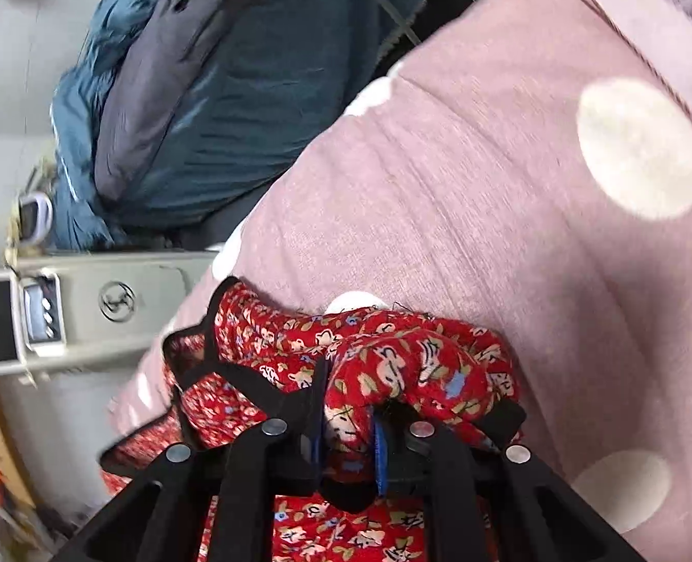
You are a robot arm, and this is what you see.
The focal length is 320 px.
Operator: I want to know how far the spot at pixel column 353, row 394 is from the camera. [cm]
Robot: Approximately 8.9 centimetres
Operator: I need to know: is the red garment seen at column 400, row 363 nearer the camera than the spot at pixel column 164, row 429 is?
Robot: Yes
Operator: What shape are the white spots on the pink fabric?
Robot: Round
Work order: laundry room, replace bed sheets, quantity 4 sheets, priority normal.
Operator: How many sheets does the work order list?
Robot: 4 sheets
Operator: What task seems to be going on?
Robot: Handling or folding a floral garment
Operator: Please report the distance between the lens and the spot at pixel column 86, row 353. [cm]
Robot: Approximately 77.8 centimetres
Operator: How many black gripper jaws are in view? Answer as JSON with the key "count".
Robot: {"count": 2}
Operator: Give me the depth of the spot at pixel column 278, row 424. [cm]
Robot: Approximately 7.9 centimetres
